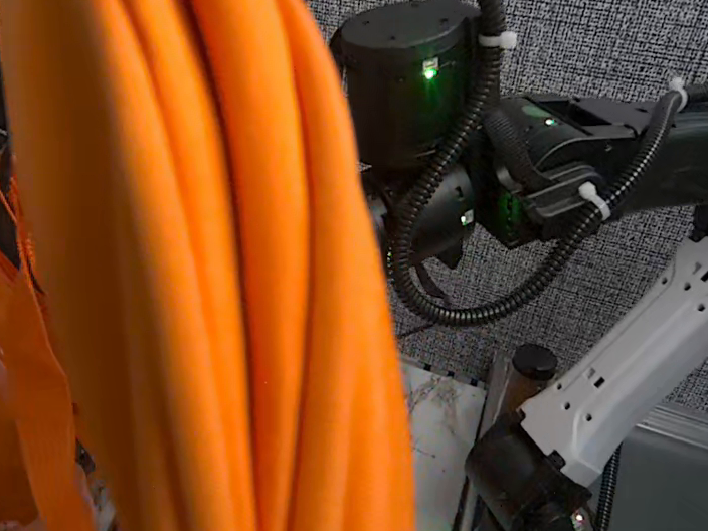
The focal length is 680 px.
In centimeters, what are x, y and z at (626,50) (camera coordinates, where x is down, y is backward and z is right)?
(-19.6, -71.3, 25.7)

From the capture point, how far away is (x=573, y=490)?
0.558m

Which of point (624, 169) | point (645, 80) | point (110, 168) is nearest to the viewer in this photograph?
point (110, 168)

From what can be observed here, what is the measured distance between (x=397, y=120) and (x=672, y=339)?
0.309 metres

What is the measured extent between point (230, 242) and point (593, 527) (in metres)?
0.707

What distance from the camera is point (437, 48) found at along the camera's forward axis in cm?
32.1

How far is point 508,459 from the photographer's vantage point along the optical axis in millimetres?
562

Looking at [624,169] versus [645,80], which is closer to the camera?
[624,169]

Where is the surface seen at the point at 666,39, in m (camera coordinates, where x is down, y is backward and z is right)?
(-0.201, -0.701, 0.288)

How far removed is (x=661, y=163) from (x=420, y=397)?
1.456 ft

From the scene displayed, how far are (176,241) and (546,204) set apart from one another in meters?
0.343

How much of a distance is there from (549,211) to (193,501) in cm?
34.4

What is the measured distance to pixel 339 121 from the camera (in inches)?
2.70

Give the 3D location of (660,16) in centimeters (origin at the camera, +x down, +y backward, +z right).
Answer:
(-21.9, -69.3, 28.0)

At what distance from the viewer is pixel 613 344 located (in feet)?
1.821

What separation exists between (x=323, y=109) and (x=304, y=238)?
13mm

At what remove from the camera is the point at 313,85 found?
6.8 centimetres

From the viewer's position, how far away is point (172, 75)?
0.061m

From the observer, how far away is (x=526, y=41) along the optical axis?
73.3cm

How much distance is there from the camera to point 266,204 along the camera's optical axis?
0.207 feet

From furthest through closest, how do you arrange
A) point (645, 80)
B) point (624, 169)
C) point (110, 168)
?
point (645, 80) → point (624, 169) → point (110, 168)

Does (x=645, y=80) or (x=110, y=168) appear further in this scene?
(x=645, y=80)
